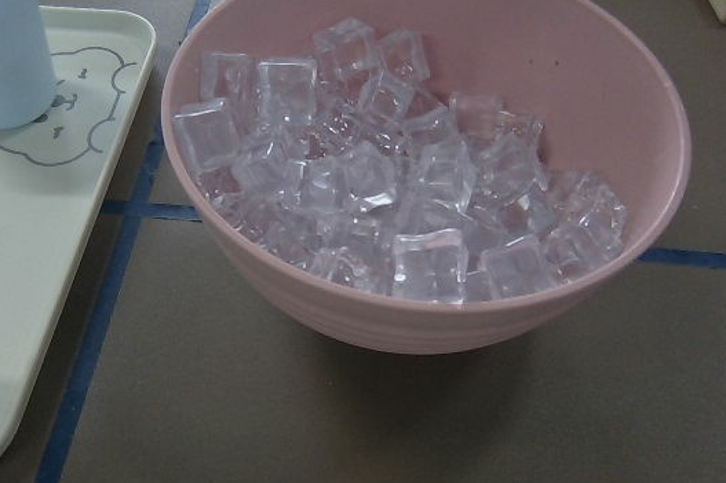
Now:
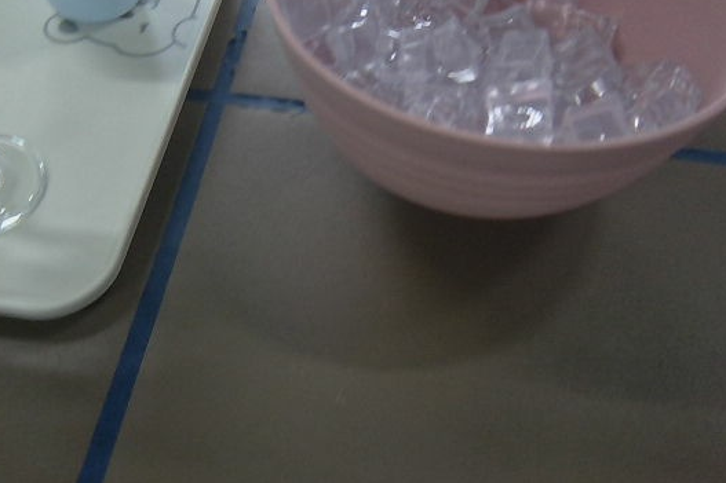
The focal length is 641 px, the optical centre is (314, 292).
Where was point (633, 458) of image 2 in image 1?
out of view
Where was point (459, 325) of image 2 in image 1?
[391, 468]
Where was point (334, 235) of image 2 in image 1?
[255, 368]
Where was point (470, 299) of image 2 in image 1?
[402, 436]
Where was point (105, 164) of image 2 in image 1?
[8, 295]
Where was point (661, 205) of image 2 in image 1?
[603, 314]
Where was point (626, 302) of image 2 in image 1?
[568, 430]
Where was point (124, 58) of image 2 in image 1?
[34, 170]
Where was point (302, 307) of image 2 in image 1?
[220, 456]
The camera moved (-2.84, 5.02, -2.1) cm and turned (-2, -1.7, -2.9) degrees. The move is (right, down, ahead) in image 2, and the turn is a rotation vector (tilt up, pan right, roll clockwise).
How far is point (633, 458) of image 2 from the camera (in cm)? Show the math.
Match in image 1: out of view, so can't triangulate
Estimated depth ≈ 25.4 cm
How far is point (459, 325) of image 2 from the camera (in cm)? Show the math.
Match in image 1: (391, 468)
Lens distortion: small
With the camera's turn undone = (391, 468) rotated by (2, 1.7, 2.9) degrees = (401, 449)
Parallax in y = 449 - 325 = 124 px
Pixels from centre = 449 - 292 = 157 px
Depth = (focal length × move down - pixels from centre × move ahead) / parallax = (641 × 5.02 - 157 × (-2.1)) / 124 = (3217.82 - (-329.7)) / 124 = 3547.52 / 124 = 28.6 cm
